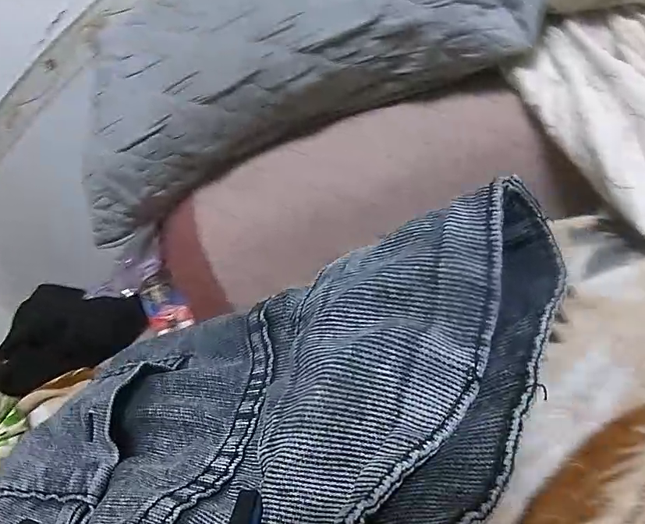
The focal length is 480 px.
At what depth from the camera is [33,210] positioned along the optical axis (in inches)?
38.23

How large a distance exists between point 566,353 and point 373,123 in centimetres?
33.3

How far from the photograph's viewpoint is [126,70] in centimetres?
62.6

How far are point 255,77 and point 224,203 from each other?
0.17m

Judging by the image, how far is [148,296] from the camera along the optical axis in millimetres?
679

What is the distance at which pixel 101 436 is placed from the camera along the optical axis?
5.94 inches

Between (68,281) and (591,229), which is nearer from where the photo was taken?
(591,229)

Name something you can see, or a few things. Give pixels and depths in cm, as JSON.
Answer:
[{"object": "pants", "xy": [363, 392], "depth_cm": 9.9}]

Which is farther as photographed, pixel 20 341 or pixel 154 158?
pixel 20 341

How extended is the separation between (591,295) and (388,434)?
0.27m

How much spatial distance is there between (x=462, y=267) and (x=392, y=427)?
43 millimetres

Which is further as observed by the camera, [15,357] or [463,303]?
[15,357]

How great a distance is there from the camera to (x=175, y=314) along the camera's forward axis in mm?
665

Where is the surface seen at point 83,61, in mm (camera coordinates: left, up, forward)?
(453, 420, 799)

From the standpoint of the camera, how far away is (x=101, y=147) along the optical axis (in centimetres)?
60.7

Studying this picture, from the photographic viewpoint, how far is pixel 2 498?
13.9 centimetres

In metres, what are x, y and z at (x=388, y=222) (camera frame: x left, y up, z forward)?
(-0.070, 0.044, 0.512)

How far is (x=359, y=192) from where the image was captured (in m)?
0.52
